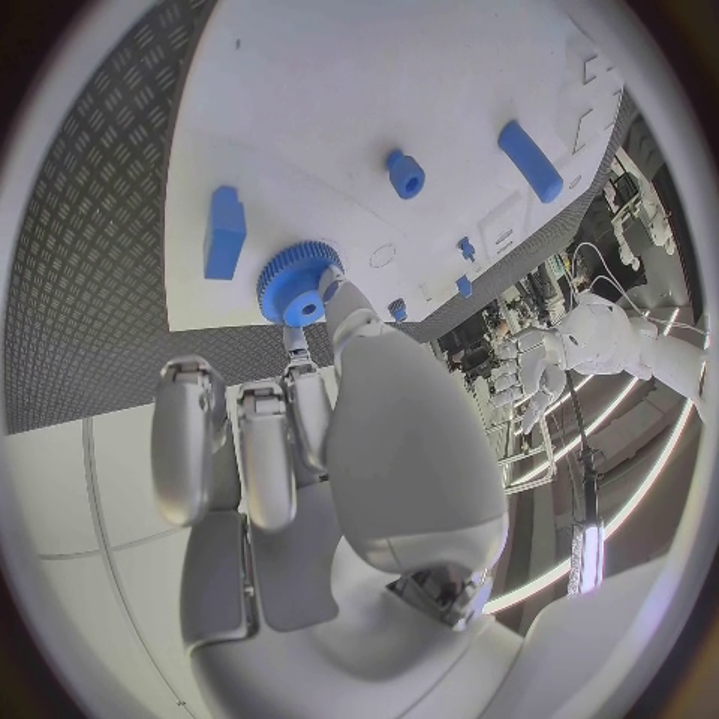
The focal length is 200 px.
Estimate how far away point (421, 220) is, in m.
0.129
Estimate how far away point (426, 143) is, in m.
0.071
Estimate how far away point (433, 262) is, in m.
0.199
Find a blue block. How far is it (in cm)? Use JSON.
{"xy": [225, 232], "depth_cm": 5.4}
